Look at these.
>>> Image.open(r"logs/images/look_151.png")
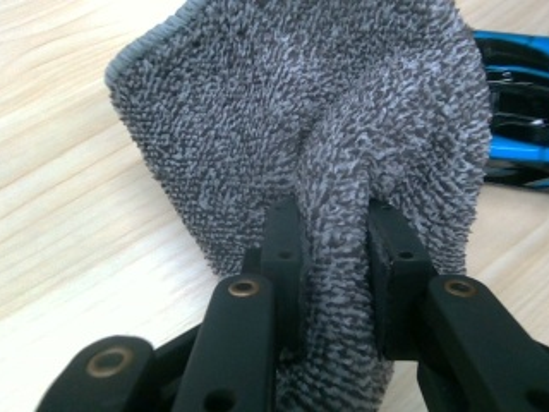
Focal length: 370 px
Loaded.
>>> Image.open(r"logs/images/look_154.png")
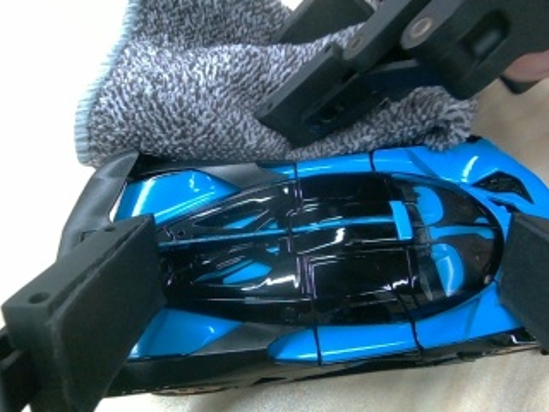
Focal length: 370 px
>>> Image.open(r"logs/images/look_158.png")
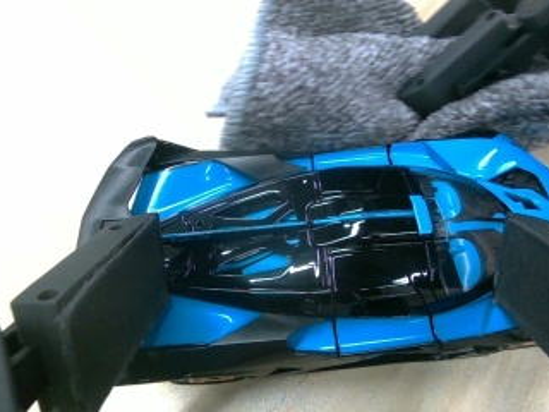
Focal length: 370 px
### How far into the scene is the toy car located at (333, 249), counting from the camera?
~9 centimetres

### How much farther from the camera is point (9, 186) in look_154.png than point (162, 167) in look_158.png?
4 centimetres

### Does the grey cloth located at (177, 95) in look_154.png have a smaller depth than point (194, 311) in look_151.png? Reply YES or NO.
YES

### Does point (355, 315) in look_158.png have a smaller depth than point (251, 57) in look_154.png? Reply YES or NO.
YES

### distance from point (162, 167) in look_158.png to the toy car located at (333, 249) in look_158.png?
~6 centimetres

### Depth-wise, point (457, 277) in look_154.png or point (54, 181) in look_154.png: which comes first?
point (457, 277) in look_154.png

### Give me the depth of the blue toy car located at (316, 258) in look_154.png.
~9 centimetres

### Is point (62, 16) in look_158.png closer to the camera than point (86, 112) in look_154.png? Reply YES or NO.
NO

